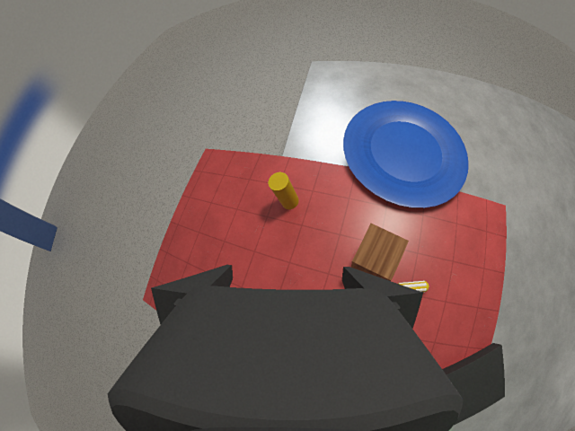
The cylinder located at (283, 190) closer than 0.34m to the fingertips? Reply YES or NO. YES
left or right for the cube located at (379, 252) right
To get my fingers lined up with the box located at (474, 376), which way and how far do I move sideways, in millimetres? 250mm right
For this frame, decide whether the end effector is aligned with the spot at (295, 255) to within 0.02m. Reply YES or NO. NO
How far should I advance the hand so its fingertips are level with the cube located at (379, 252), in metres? 0.092m
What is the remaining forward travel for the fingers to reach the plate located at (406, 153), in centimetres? 20.3cm
